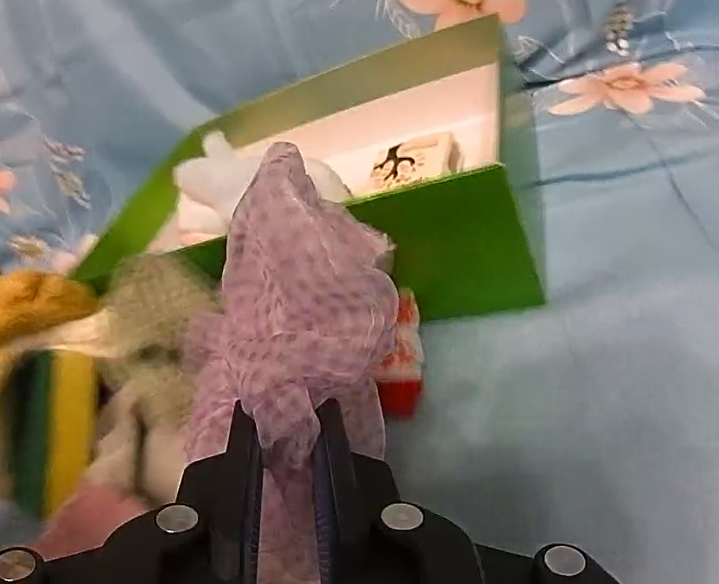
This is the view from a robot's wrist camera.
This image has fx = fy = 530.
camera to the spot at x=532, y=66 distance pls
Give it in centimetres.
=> 35.8 cm.
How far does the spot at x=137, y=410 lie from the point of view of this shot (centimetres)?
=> 24.0 cm.
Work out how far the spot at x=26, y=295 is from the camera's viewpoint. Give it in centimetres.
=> 22.2 cm.
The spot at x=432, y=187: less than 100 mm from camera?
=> No.
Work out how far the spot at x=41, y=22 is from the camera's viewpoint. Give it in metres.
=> 0.441 m.
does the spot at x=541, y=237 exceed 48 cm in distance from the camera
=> No.
